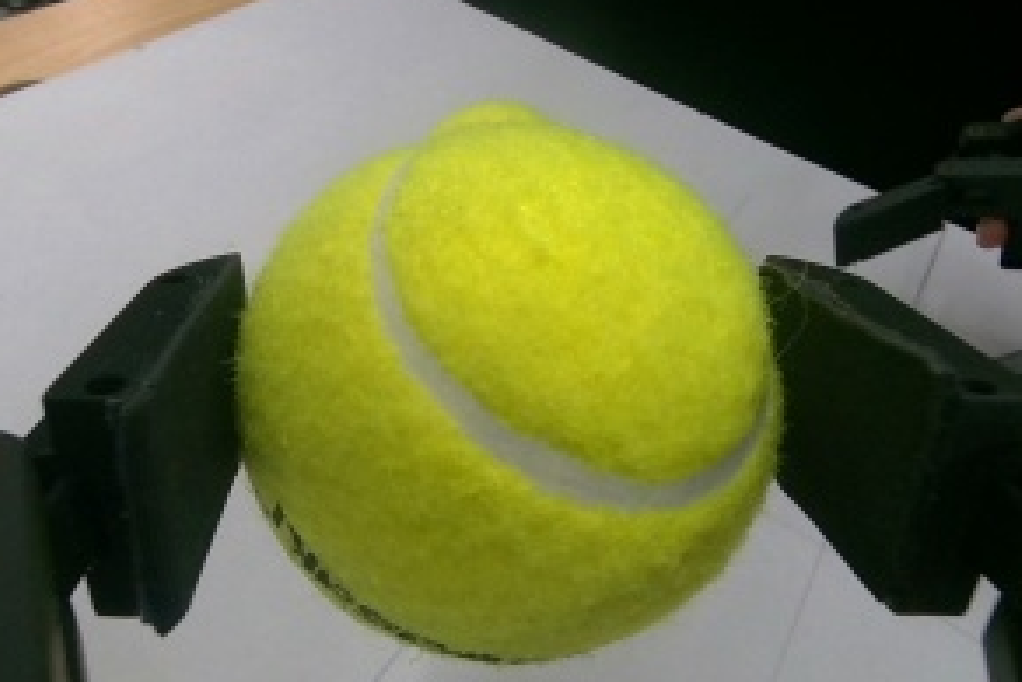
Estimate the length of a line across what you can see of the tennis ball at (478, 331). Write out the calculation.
Actual size ≈ 5.4 cm
Edge pixels: (383, 154), (637, 629)
Size in pixels = √((637 - 383)² + (629 - 154)²) = 539 px
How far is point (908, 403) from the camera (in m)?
0.08
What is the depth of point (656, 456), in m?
0.07
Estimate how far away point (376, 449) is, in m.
0.07
